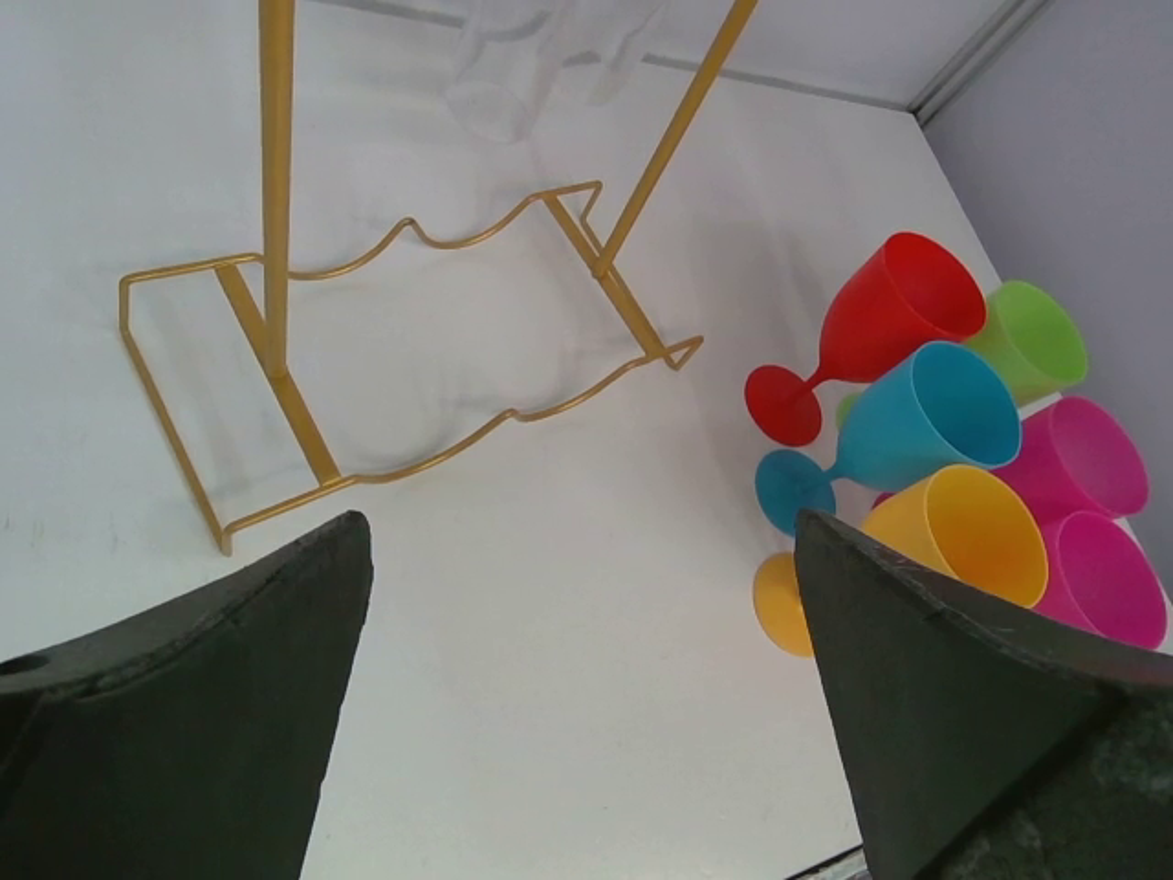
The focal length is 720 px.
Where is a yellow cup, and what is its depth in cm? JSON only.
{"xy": [963, 523], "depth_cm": 42.0}
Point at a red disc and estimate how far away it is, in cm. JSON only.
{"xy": [789, 413], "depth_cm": 58.5}
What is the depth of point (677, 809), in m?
0.42
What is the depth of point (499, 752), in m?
0.39
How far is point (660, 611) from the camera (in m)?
0.47
